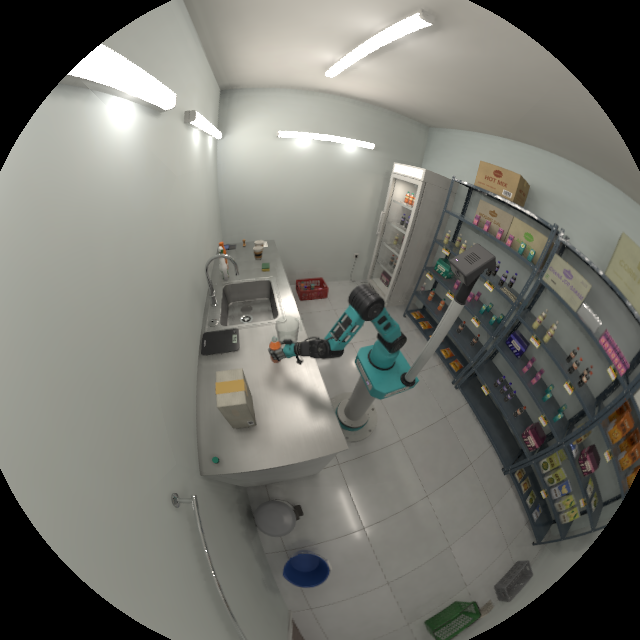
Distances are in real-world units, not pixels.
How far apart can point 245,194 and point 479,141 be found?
2840 mm

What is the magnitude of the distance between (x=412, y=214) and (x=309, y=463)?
2456mm

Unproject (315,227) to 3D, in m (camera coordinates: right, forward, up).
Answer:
(-0.059, 2.631, 1.222)

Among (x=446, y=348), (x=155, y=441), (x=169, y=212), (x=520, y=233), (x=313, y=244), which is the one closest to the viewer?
(x=155, y=441)

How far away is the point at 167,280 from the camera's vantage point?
0.69 m

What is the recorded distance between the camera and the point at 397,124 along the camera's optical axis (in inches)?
70.71

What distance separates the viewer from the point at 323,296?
9.915 feet

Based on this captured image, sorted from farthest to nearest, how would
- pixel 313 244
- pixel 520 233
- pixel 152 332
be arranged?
pixel 313 244 → pixel 520 233 → pixel 152 332

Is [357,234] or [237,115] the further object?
[357,234]

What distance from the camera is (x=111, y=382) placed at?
0.934 feet

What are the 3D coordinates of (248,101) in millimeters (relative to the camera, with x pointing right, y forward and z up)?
(-748, 1282, 2286)

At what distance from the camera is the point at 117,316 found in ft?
1.13

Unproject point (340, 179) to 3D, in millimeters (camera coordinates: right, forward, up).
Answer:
(256, 2245, 1752)

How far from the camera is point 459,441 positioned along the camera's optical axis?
1555 millimetres

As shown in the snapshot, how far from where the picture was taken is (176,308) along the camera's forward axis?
0.77 metres

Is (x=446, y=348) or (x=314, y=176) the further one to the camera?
(x=446, y=348)

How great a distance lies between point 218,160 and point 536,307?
11.798 feet

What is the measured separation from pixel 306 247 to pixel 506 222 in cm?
243.3

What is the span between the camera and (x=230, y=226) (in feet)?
7.43

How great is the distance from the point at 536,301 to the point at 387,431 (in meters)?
1.91

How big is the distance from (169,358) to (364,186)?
2821 mm

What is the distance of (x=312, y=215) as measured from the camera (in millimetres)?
2500

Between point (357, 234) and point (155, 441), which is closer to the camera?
point (155, 441)
